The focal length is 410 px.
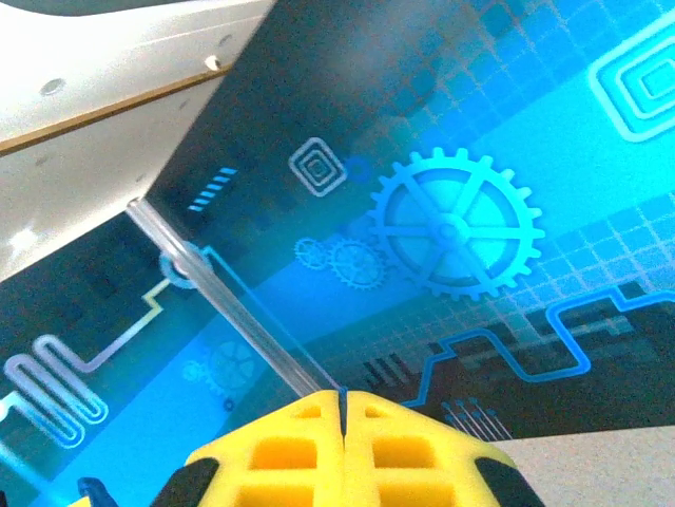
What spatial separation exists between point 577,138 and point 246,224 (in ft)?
2.060

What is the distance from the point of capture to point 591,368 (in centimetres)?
70.2

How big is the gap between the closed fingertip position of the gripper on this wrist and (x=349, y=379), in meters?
0.987

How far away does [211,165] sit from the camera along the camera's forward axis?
2.740 feet

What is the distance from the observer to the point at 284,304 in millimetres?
989

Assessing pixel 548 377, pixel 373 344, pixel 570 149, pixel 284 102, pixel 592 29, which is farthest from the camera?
pixel 373 344

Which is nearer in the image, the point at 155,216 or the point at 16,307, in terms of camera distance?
the point at 16,307

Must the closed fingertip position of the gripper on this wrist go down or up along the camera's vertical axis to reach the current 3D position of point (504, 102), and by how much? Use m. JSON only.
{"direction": "up", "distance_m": 0.238}

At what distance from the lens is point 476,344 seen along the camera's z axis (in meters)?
0.793

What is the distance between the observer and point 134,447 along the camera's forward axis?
821 millimetres

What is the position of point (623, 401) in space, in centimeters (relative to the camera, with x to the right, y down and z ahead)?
(49.5, 25.0, 70.9)

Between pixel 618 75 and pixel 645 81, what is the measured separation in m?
0.029

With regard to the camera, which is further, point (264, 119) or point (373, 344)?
point (373, 344)

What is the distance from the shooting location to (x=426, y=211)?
684 mm

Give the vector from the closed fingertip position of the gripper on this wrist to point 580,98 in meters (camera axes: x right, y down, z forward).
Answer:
(0.294, -0.229, 0.407)

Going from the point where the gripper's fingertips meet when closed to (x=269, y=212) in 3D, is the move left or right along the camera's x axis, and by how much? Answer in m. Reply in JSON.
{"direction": "left", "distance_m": 0.143}

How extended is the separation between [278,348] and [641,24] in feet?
3.095

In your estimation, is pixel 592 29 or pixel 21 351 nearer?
pixel 592 29

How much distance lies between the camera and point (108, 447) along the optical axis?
794 mm

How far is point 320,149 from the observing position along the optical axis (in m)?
0.706

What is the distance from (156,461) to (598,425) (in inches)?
34.15

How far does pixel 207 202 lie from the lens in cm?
90.3

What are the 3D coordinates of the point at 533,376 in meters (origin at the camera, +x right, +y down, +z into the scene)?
(0.365, 0.223, 0.771)

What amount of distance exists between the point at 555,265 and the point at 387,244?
0.909 feet

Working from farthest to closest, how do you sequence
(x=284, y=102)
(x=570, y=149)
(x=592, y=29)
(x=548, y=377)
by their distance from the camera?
(x=548, y=377) > (x=284, y=102) > (x=570, y=149) > (x=592, y=29)

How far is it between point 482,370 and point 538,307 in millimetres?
199

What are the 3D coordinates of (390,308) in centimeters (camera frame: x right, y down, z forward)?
(10.5, 10.4, 84.3)
